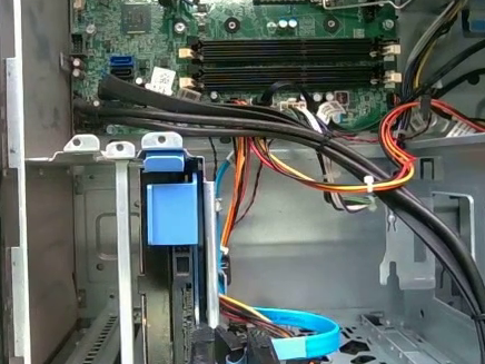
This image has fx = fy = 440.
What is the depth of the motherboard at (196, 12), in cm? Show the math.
Actual span ≈ 24.4 cm
Edges: (71, 12), (395, 12)
Span in pixels = 395 − 71 = 324 px
Distance = focal length × actual span / span in pixels = 440 × 24.4 / 324 = 33.1 cm
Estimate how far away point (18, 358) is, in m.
0.177
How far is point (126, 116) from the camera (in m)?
0.265
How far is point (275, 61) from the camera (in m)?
0.327
